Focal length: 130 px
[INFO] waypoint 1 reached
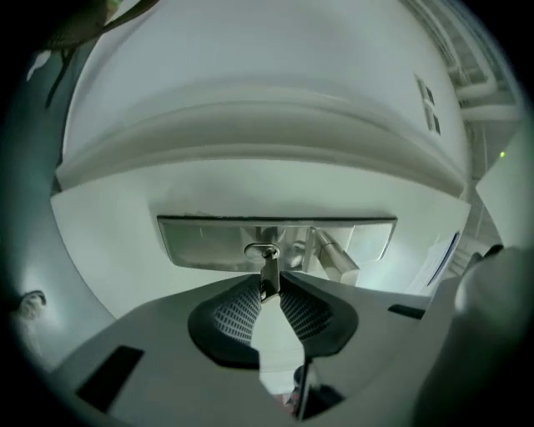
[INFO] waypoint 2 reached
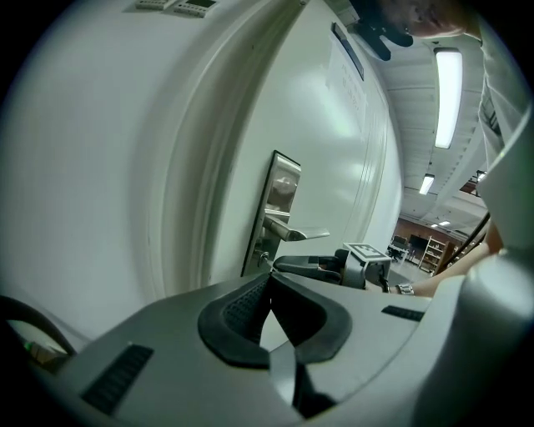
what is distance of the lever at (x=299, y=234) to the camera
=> 197 mm.
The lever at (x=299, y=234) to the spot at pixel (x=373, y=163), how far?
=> 774 mm.
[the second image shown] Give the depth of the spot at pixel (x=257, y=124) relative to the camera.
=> 166 mm.
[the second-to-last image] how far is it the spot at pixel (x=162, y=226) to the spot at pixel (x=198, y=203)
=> 58 mm.
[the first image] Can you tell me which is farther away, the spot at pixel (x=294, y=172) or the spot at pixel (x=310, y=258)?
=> The spot at pixel (x=310, y=258).
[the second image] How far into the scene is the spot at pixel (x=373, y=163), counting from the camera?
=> 597 mm.
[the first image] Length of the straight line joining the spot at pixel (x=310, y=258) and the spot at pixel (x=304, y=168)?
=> 105 mm.
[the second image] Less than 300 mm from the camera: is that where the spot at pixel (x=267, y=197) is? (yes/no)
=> Yes.
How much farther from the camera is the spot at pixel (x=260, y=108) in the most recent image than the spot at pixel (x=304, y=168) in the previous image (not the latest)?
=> 39 mm.
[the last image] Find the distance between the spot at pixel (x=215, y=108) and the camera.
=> 170 mm.
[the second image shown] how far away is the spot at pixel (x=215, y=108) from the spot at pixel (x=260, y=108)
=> 83 mm.
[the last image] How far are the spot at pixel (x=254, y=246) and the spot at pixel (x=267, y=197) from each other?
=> 91 mm.
